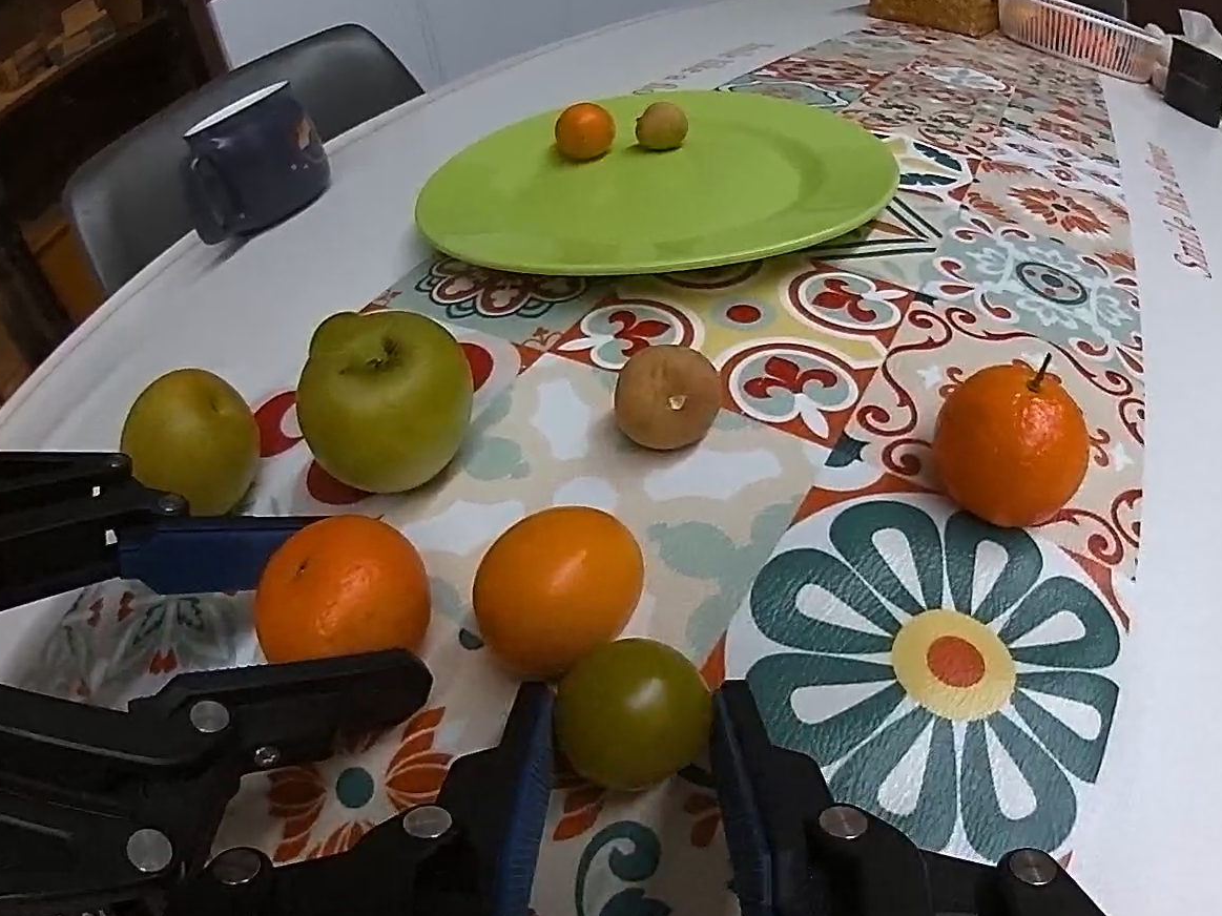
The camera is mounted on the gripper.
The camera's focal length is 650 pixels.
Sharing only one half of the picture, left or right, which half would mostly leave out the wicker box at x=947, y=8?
left
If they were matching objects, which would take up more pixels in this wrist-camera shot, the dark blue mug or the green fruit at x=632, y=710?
the green fruit
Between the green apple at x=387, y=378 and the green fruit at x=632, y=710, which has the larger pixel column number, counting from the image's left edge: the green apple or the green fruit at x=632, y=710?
the green fruit
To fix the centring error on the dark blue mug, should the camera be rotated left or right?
left
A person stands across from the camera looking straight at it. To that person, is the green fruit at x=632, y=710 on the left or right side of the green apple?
left
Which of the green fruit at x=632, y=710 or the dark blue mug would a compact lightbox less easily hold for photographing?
the dark blue mug
